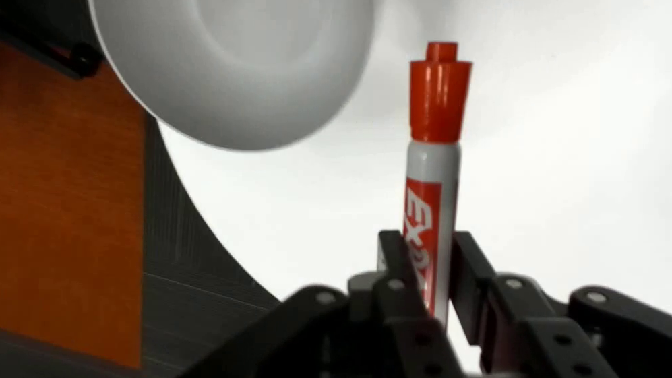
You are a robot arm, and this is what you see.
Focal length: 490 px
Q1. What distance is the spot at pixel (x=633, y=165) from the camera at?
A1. ~37 centimetres

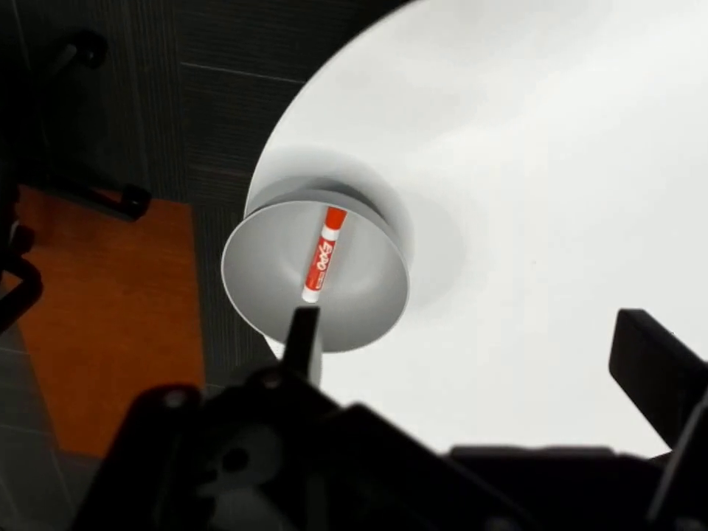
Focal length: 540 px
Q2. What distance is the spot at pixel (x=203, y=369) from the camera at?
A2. ~171 centimetres

